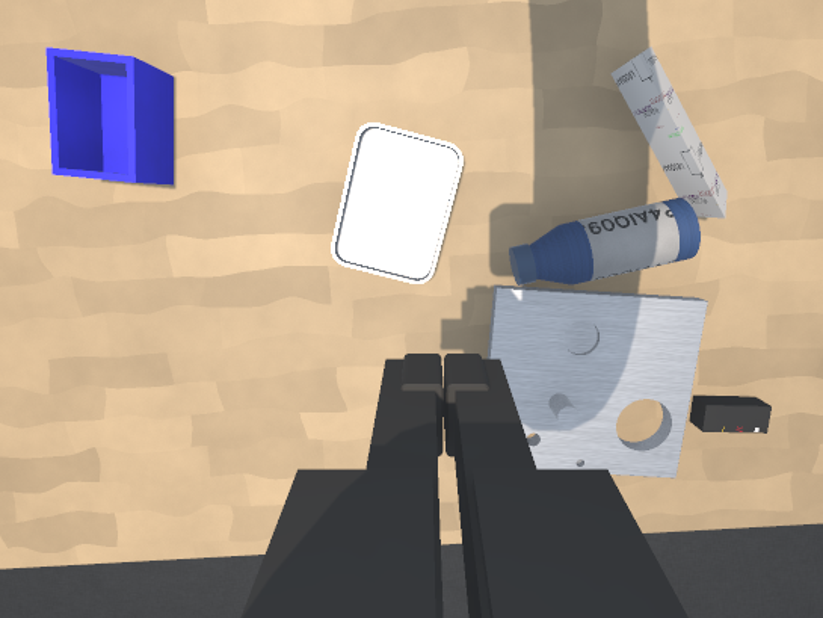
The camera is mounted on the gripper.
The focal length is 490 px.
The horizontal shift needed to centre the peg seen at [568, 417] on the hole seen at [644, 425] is 7.5 centimeters.
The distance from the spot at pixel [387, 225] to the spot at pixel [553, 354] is 16.9 centimeters.
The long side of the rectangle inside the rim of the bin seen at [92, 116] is 7.1 centimeters.
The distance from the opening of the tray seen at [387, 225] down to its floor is 1.2 centimeters.
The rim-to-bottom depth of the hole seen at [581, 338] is 0.5 centimeters.
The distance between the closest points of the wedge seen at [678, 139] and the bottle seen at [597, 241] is 1.0 centimeters.
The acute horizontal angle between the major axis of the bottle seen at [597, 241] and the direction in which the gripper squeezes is 13°.
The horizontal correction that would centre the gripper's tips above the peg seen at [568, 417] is 15.9 centimeters.
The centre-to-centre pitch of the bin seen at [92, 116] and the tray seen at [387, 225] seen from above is 20.7 centimeters.
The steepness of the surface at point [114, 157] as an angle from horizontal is 0°.
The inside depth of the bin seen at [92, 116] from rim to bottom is 4.7 centimeters.
